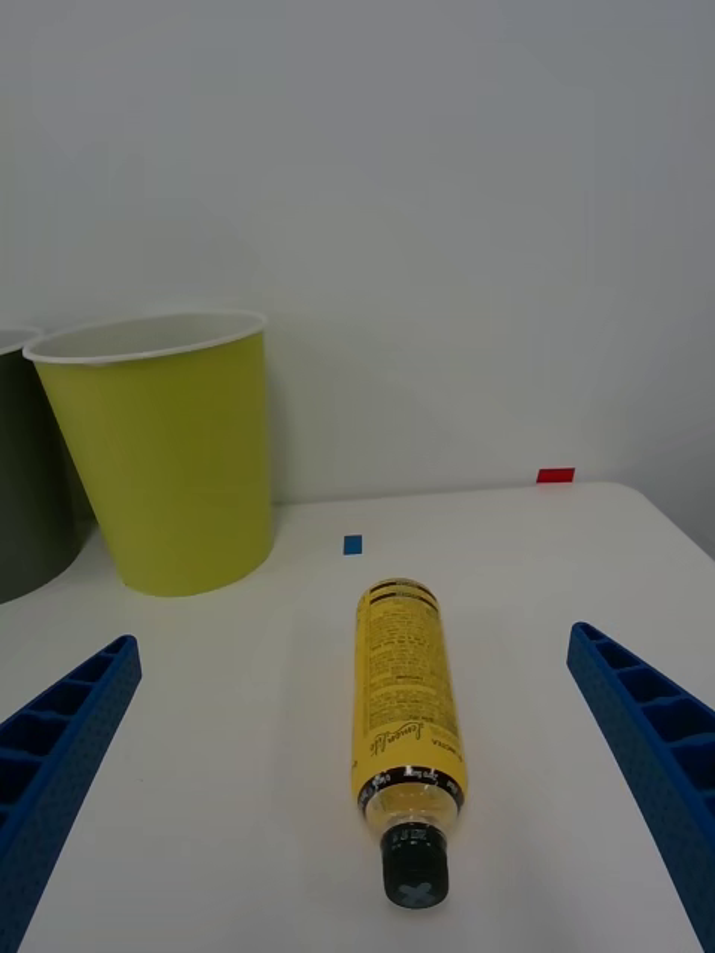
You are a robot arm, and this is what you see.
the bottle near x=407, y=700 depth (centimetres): 32.8
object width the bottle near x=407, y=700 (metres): 0.060
